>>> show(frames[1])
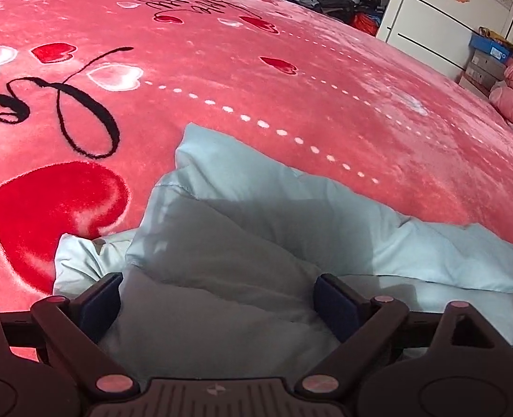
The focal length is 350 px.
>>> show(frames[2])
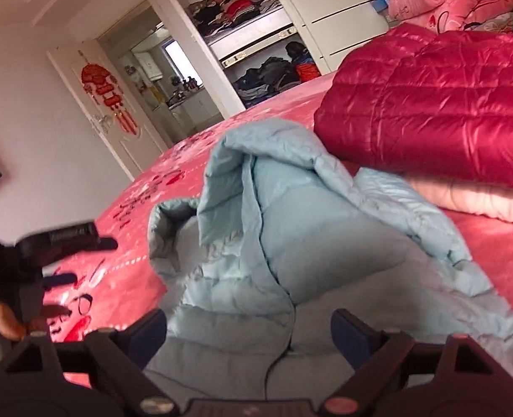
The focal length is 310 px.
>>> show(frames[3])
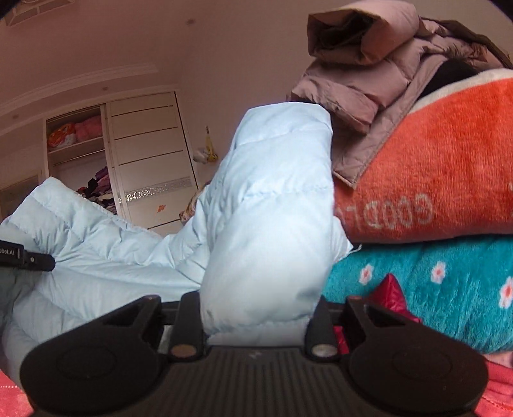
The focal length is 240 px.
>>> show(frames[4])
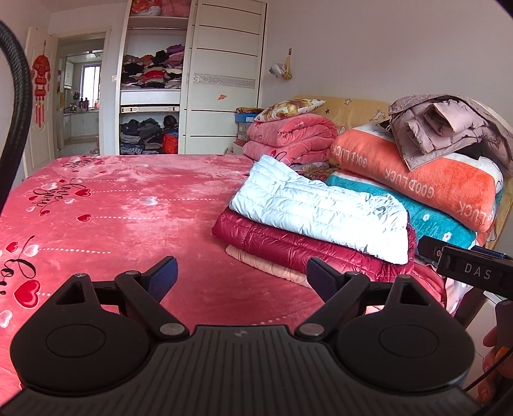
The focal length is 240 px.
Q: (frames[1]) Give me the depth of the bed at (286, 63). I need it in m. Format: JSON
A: {"value_m": 0.46}
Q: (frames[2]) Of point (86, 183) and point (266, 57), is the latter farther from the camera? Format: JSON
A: {"value": true}
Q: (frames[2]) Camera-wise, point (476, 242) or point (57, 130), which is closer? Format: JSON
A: {"value": "point (476, 242)"}
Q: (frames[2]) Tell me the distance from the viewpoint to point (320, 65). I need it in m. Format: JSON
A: {"value_m": 2.31}
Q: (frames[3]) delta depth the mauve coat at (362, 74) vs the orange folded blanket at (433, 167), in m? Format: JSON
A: {"value_m": 0.03}
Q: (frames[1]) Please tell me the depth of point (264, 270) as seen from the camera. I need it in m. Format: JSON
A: {"value_m": 0.14}
